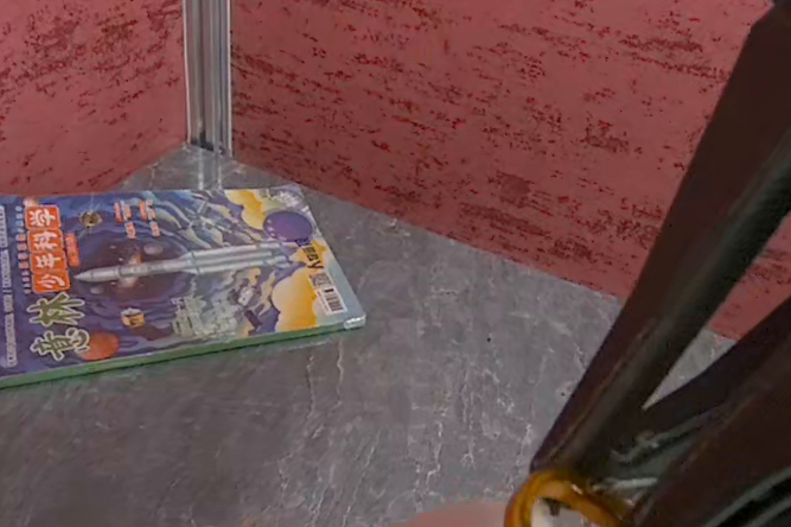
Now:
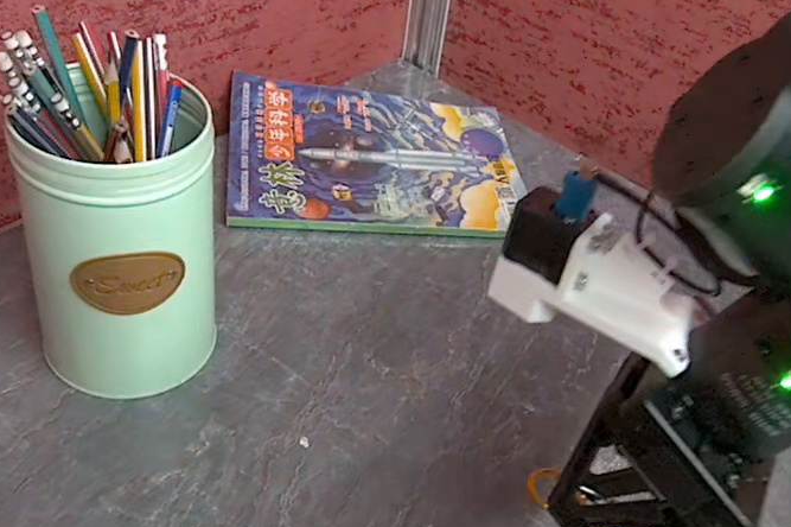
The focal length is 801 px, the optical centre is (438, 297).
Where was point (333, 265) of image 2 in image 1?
[132, 409]
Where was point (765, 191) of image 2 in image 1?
moved
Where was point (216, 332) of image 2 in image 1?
out of view
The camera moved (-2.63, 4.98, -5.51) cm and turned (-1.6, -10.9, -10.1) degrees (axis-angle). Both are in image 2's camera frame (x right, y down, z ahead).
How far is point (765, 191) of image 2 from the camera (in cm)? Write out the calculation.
Match in image 1: it moved, so can't triangulate
Estimated depth: about 24.1 cm
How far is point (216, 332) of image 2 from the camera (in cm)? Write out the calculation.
Match in image 1: out of view, so can't triangulate
Estimated depth: about 53.0 cm
